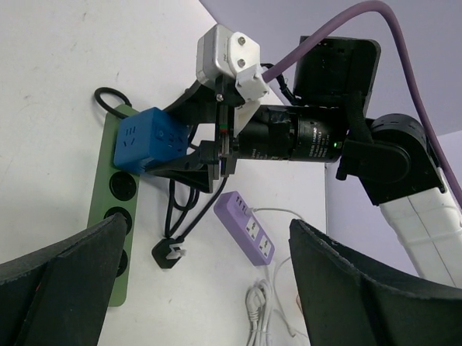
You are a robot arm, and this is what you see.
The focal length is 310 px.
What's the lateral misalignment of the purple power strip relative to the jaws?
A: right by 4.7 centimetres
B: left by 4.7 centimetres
A
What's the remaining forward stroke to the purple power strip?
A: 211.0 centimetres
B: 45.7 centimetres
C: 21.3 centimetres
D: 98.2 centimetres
C
